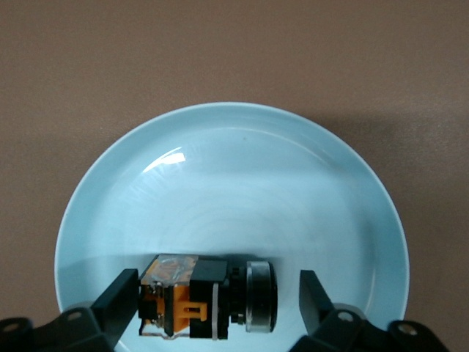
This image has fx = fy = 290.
From fingertips to the orange switch near column 208, row 298, what's the distance (centimetres)? No need to be exact. Number only.
3
